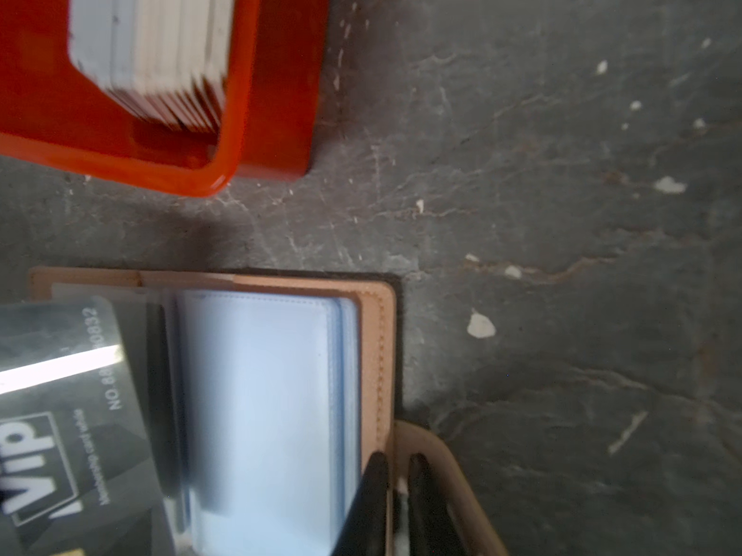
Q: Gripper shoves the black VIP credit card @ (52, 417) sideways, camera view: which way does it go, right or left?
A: left
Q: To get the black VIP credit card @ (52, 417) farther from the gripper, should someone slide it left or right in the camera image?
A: left
